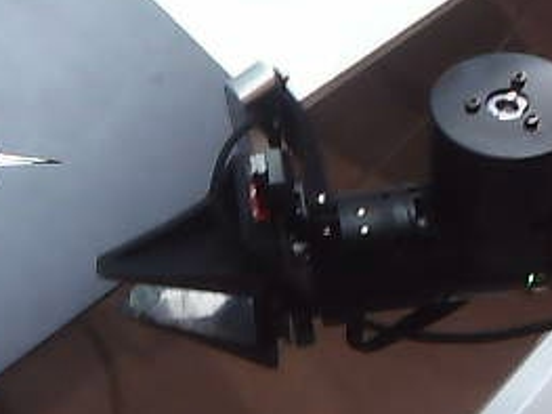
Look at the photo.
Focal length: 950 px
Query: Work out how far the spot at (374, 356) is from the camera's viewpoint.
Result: 155.2 cm.
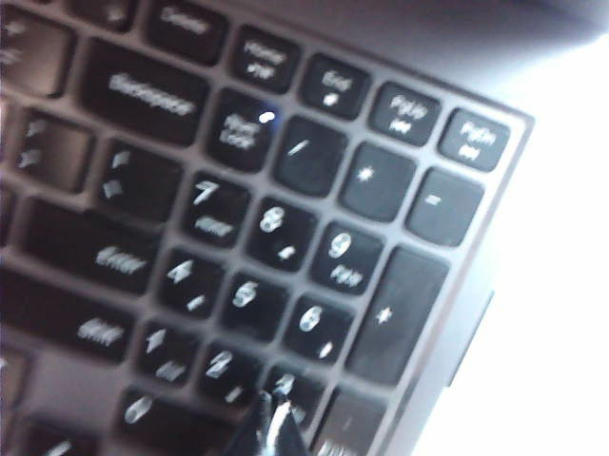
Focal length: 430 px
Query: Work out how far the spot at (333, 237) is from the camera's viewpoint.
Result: 9.7 cm.
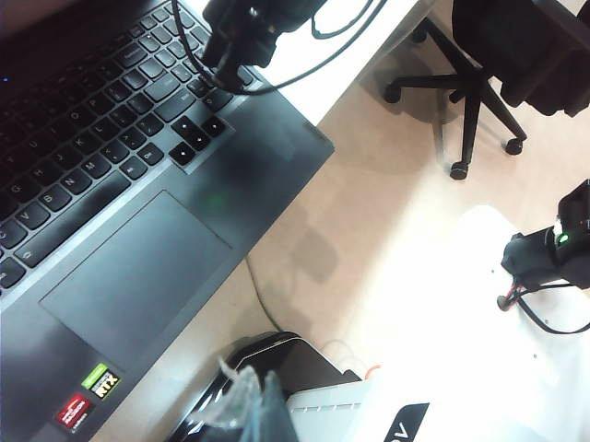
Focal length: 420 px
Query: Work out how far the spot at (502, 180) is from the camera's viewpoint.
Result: 173.2 cm.
